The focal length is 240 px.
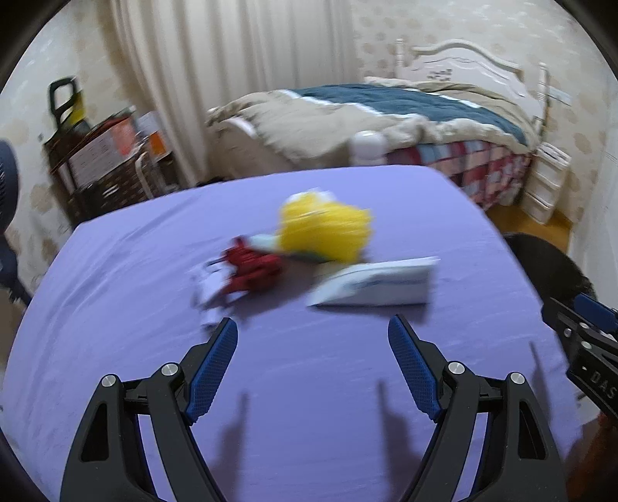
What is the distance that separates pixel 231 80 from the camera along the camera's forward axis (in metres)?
1.359

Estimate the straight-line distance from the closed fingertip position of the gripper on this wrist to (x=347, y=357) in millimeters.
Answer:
37

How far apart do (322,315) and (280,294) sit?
38mm

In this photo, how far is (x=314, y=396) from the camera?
0.410 ft

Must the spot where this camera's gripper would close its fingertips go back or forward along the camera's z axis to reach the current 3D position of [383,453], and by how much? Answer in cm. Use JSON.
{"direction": "back", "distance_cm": 3.7}

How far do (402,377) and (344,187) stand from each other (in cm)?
23.8

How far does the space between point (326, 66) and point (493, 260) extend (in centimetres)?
232.9

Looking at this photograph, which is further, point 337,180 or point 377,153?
point 377,153

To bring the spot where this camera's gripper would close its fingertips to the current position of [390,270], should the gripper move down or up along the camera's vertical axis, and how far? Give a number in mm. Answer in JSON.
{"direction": "up", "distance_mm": 28}

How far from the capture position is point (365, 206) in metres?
0.258

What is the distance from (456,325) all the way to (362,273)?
8.0cm

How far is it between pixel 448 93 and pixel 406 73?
0.820m

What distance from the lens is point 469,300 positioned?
155 millimetres

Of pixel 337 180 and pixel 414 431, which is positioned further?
pixel 337 180

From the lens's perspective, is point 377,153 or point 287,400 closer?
point 287,400

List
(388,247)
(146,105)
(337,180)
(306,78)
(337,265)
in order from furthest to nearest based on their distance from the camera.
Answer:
(306,78)
(146,105)
(337,180)
(388,247)
(337,265)

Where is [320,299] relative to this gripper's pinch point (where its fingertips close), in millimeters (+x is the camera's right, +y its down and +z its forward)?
(6, -6, 40)

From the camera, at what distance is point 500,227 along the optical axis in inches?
44.17

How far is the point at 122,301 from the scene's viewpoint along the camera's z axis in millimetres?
190

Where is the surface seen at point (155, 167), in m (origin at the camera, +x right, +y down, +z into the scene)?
(-1.010, -0.600, 1.206)

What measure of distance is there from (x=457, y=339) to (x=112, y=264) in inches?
15.16

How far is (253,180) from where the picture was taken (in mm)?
344

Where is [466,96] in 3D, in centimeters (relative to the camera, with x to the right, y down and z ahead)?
(112.8, -118.9, 113.3)

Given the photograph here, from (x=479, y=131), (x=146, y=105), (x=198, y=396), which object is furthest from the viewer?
(x=146, y=105)

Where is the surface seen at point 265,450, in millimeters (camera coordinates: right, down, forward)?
(-27, 109, 101)

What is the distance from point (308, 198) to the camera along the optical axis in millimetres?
179

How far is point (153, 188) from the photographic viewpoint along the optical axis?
3.192 ft
